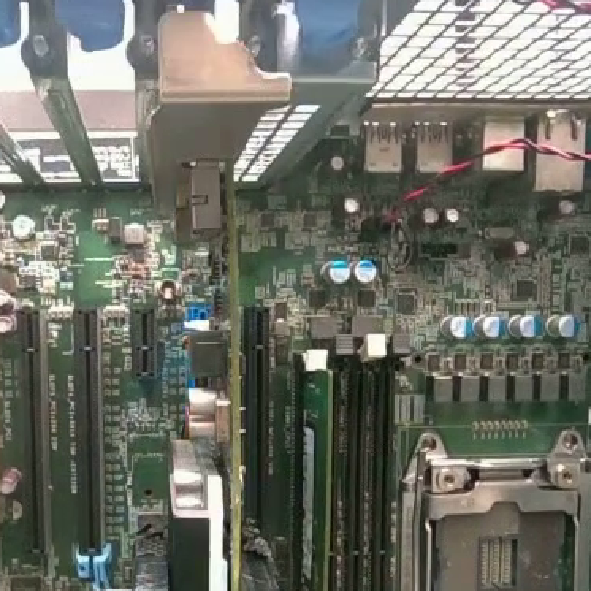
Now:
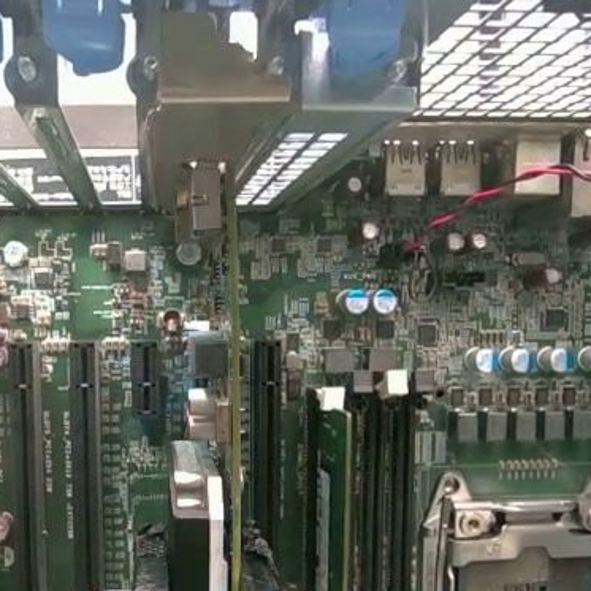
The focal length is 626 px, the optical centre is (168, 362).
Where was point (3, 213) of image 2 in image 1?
[12, 190]
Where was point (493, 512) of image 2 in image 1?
[467, 469]
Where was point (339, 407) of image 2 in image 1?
[323, 368]
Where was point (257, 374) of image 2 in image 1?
[247, 339]
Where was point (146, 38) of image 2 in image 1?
[143, 19]
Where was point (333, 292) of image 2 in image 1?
[318, 264]
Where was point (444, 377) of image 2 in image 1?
[422, 344]
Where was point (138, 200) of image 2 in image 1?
[137, 178]
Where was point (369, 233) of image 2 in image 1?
[351, 208]
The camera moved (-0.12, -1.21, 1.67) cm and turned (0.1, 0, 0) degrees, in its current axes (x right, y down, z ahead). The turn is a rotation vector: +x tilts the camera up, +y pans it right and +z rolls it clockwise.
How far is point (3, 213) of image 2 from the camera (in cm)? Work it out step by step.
In image 1: (12, 190)
Lens distortion: small
With the camera's turn undone = (12, 190) rotated by (-0.1, 0, 0) degrees = (12, 191)
Parallax in y = 191 - 213 = -22 px
Pixels from centre = 191 - 362 = -171 px
Depth = (focal length * move down - pixels from centre * move ahead) / parallax = (626 * (-1.21) - (-171) * 1.67) / (-22) = (-757.46 - (-285.57)) / (-22) = -471.89 / (-22) = 21.4 cm
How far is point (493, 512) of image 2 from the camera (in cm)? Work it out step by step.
In image 1: (467, 469)
Lens distortion: small
With the camera's turn undone = (467, 469) rotated by (-0.1, 0, 0) degrees = (467, 470)
Parallax in y = 470 - 512 = -42 px
Pixels from centre = 470 - 362 = 108 px
Depth = (focal length * move down - pixels from centre * move ahead) / parallax = (626 * (-1.21) - 108 * 1.67) / (-42) = (-757.46 - 180.36) / (-42) = -937.82 / (-42) = 22.3 cm
